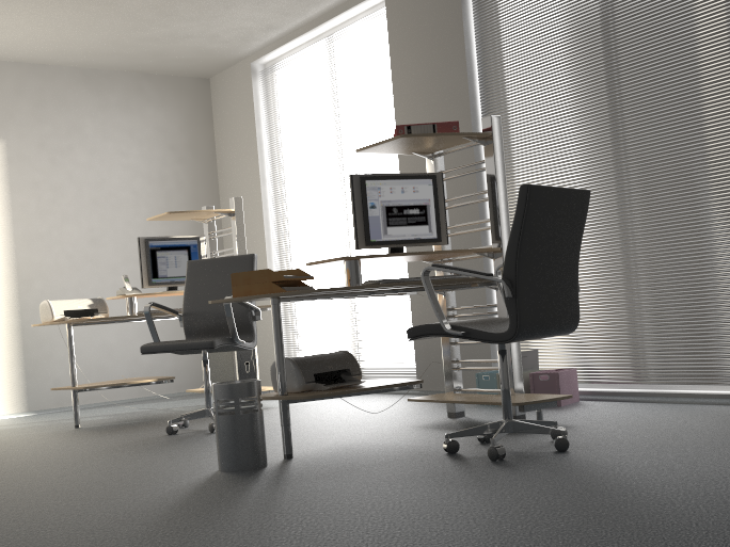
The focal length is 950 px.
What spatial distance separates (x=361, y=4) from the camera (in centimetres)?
719

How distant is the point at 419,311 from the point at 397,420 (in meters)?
1.57

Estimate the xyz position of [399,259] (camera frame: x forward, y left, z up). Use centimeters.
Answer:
(485, -18, 7)

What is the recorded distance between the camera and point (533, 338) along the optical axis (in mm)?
3729

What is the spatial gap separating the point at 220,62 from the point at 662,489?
6726 millimetres

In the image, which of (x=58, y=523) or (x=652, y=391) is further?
(x=652, y=391)

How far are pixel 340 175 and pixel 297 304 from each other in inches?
48.0

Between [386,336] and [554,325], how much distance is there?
3.44 m

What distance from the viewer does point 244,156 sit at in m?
8.69

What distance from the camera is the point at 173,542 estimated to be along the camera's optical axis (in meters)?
2.70

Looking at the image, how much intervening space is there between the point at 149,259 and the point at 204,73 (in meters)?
2.69

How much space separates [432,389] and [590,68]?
96.5 inches

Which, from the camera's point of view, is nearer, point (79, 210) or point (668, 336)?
point (668, 336)

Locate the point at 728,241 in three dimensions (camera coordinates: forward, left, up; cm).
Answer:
(480, -184, 16)

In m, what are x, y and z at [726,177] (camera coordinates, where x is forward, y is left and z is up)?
(4.80, -1.83, 0.49)

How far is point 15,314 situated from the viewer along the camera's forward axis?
7.93 meters

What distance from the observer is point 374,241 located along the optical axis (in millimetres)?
4727

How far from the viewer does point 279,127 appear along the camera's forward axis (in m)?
8.36

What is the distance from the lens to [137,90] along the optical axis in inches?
344

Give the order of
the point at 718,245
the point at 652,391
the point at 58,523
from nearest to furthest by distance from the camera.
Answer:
the point at 58,523, the point at 718,245, the point at 652,391

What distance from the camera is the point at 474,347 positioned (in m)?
6.27

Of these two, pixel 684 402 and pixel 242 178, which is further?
pixel 242 178

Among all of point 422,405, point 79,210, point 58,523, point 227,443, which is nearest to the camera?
point 58,523
